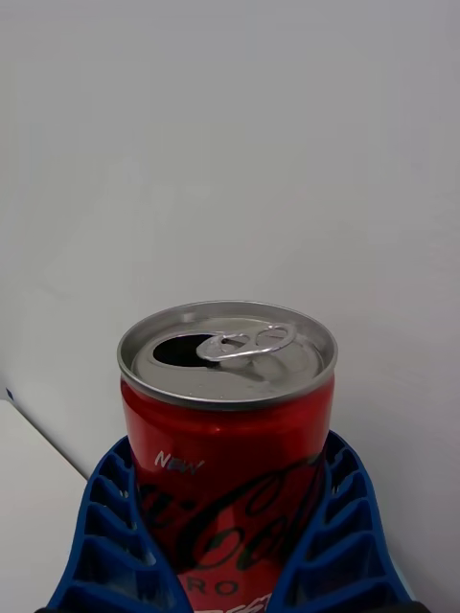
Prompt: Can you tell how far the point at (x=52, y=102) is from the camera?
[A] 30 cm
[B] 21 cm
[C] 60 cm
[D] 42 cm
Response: A

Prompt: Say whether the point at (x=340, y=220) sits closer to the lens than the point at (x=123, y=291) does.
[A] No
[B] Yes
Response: B

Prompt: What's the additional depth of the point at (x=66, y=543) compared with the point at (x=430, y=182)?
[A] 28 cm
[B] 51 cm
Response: A

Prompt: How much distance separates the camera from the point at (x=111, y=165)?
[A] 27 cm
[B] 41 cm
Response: A

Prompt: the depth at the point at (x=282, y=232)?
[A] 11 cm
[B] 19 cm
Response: B

